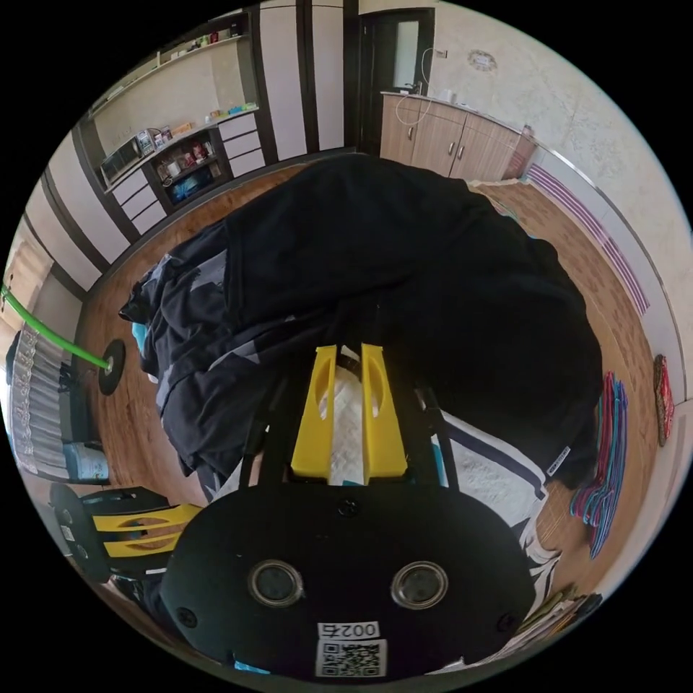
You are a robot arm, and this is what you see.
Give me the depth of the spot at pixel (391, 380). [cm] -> 9.2cm
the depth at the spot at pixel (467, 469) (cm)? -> 13.9cm
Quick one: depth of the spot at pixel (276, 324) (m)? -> 0.190m
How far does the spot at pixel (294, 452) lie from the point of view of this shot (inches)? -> 2.4in
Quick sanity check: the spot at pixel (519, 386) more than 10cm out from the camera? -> Yes
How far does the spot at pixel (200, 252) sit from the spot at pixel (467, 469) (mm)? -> 409mm
